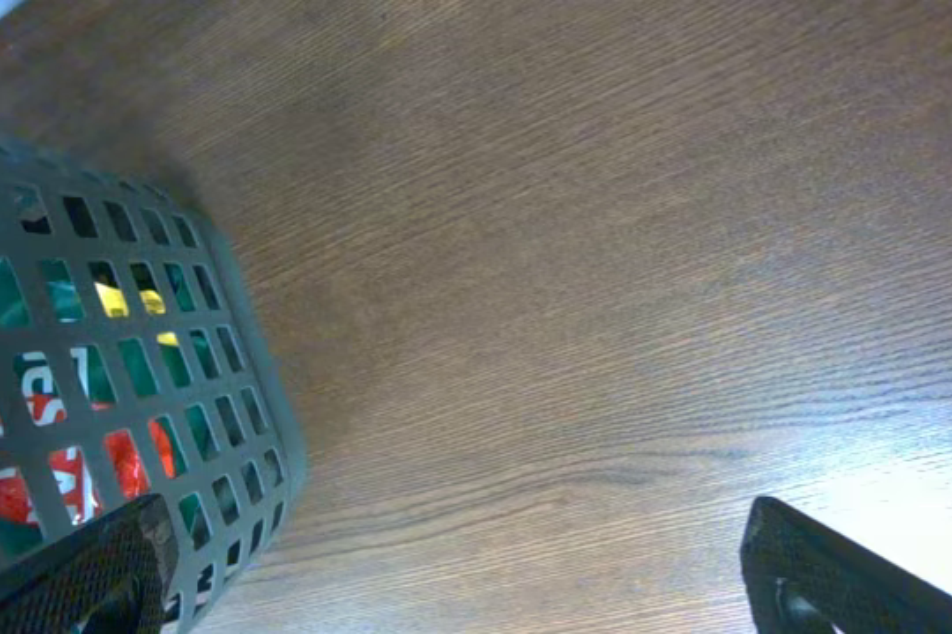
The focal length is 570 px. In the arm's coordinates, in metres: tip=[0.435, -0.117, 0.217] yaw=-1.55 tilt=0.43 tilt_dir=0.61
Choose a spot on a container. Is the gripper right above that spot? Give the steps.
Container: at (78, 317)
Spot straight below the gripper: (564, 347)
Gap right in the picture ≈ -0.179 m
Gap up in the picture ≈ 0.024 m
Picture right, in the arm's axes = (cos(yaw), sin(yaw)) = (cos(-1.55), sin(-1.55)) = (0.021, -1.000)
Picture up, in the arm's axes = (-sin(yaw), cos(yaw)) = (1.000, 0.021)
Move = gap right * picture right + gap up * picture up = -0.179 * (0.021, -1.000) + 0.024 * (1.000, 0.021) = (0.020, 0.180) m
Goal = tip + move = (0.435, -0.117) + (0.020, 0.180) = (0.455, 0.063) m
Distance to move = sqrt(0.020^2 + 0.180^2) = 0.181 m
Lined up (within 0.02 m)? 0.181 >= 0.02, so no
